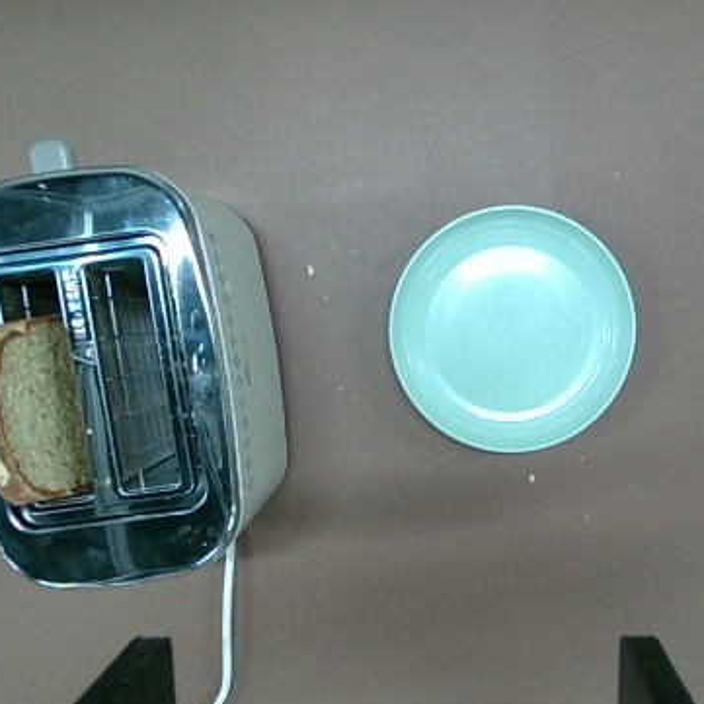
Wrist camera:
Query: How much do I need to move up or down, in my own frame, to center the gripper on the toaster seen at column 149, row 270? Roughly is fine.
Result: 9 cm up.
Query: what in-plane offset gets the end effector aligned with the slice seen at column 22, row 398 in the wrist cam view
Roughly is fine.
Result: 23 cm to the left, 2 cm up.
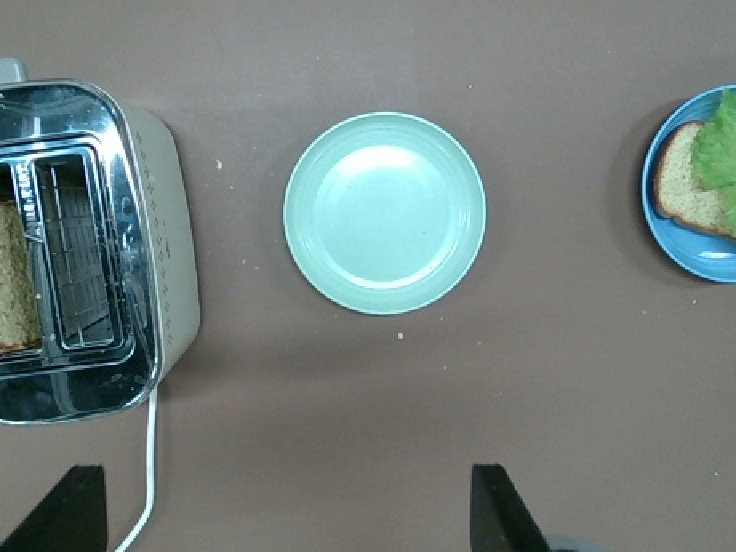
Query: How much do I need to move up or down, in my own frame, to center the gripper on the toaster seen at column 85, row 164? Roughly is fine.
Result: 9 cm up.
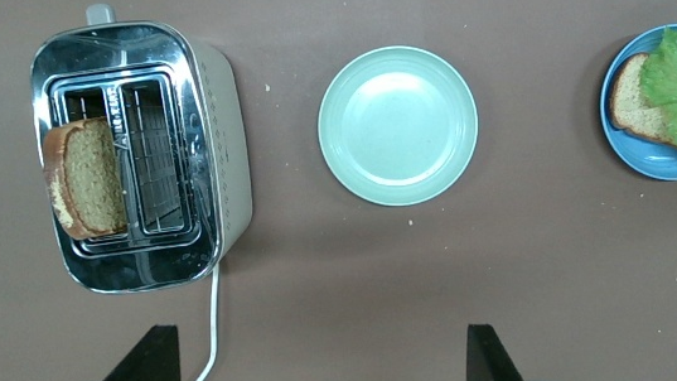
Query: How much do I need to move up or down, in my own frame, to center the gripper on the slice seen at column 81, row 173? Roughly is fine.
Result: 2 cm up.
